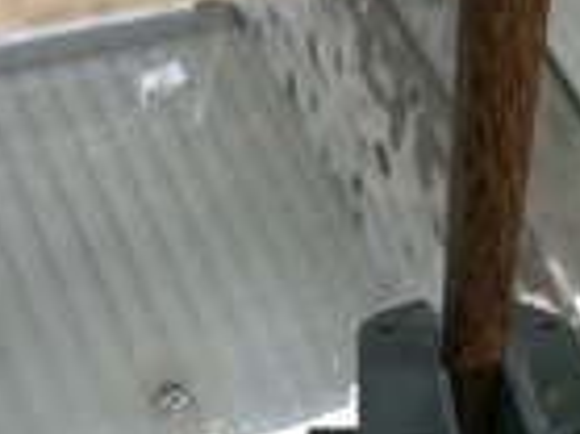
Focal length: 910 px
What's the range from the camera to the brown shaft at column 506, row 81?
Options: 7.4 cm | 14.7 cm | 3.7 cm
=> 7.4 cm
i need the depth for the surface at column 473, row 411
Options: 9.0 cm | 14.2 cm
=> 9.0 cm
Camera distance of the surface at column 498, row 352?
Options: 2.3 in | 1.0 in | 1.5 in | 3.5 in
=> 3.5 in
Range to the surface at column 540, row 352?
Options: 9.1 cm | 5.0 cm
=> 9.1 cm
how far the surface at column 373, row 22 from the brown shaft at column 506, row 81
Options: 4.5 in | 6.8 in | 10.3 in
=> 6.8 in
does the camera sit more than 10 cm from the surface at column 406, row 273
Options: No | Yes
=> Yes
